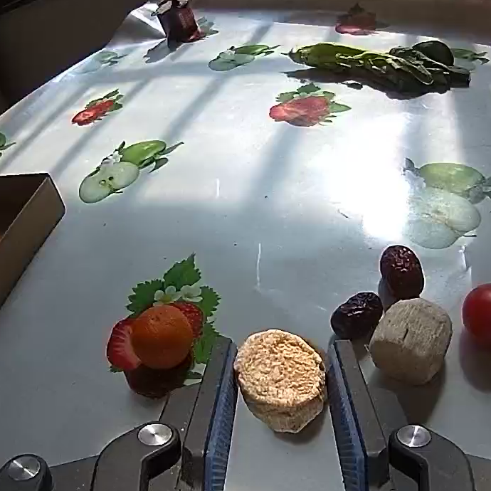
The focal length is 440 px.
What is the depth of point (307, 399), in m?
0.102
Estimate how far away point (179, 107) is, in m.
0.443
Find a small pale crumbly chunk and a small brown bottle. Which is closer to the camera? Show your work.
Small pale crumbly chunk: at (277, 367), depth ≈ 11.3 cm
Small brown bottle: at (175, 13), depth ≈ 62.3 cm
Depths: 11.3 < 62.3
Closer to the camera: small pale crumbly chunk
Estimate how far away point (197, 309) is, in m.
0.242
